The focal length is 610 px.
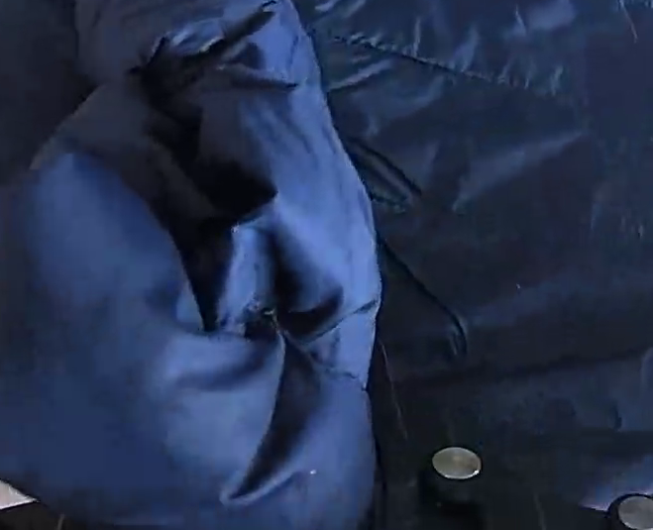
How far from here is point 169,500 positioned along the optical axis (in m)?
0.070

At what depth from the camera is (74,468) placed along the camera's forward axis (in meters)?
0.067

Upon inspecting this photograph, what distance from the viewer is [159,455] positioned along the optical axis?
6.8 cm

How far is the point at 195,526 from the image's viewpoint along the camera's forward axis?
0.072 meters

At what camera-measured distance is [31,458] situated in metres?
0.066

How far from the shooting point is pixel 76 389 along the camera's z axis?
0.213 feet

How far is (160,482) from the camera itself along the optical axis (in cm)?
6.9
